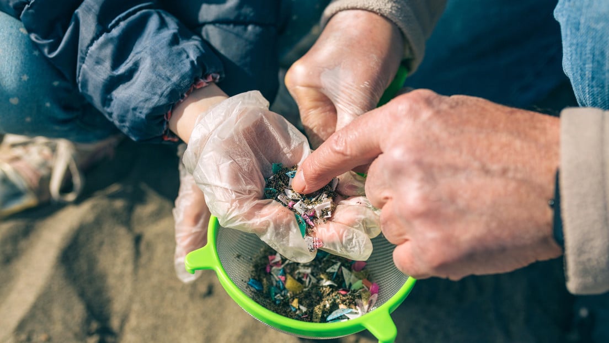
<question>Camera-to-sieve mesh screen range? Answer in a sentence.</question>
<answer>It's roughly 36.7 cm from the lens.</answer>
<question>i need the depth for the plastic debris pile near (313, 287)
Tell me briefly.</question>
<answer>About 35.1 cm.</answer>
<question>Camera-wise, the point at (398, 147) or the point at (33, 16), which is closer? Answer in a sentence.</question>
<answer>The point at (398, 147) is closest.</answer>
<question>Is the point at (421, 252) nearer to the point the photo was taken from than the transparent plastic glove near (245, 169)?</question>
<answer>yep</answer>
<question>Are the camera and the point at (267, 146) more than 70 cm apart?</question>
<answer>nope</answer>
